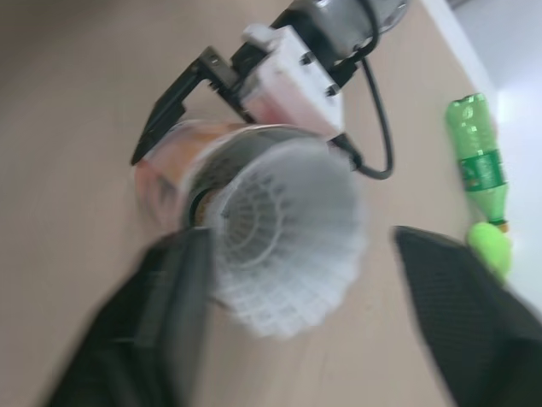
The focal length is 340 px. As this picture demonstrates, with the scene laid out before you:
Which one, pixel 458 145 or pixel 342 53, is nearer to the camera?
pixel 342 53

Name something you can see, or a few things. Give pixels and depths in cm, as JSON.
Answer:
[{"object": "shuttlecock", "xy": [283, 245], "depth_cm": 15.4}]

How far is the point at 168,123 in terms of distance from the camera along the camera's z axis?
194 millimetres

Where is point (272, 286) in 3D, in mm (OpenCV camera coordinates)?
(1, 36, 143)

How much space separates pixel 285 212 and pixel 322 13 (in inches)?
4.93

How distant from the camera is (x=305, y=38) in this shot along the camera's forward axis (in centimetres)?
20.1

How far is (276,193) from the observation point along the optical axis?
14.8 cm

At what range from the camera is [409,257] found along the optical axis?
0.095 m

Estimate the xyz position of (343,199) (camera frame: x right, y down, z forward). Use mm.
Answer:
(30, -2, 139)

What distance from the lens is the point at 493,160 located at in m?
0.534

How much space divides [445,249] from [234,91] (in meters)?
0.154

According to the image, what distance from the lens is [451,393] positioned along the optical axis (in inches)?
2.92

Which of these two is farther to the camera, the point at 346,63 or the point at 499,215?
the point at 499,215

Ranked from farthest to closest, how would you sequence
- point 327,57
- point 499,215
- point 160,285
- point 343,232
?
1. point 499,215
2. point 327,57
3. point 343,232
4. point 160,285

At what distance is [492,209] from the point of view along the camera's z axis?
0.537m

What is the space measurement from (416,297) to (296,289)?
0.198ft

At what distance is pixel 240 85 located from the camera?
196mm

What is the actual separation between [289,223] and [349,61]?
12.5 centimetres
